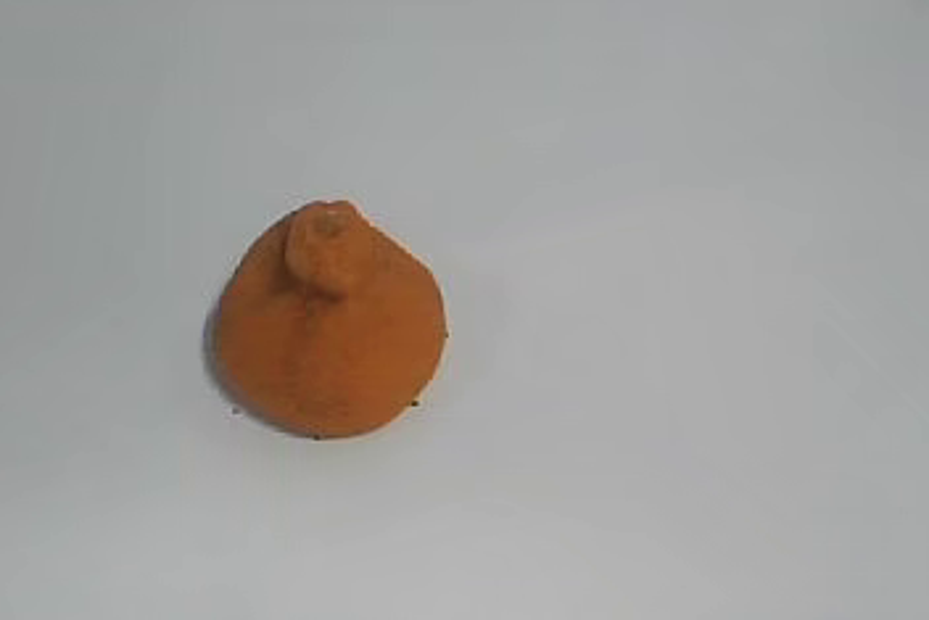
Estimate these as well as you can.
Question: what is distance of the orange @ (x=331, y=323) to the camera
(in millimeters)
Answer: Depth: 447 millimeters.

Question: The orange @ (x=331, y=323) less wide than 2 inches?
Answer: no

